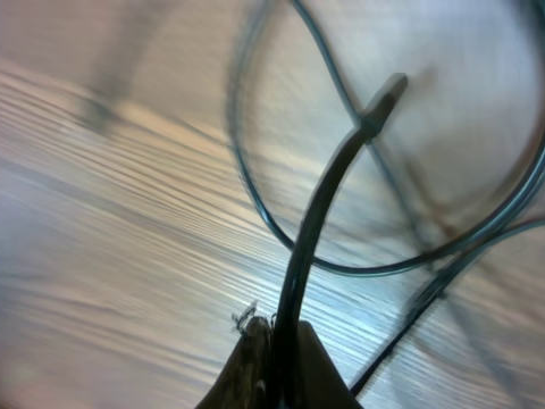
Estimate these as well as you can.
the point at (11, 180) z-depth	302 millimetres.
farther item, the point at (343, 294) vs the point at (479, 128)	The point at (343, 294).
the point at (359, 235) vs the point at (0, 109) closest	The point at (359, 235).
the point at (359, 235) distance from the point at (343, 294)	39 millimetres.
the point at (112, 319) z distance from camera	304 millimetres.
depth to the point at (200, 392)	289 millimetres.
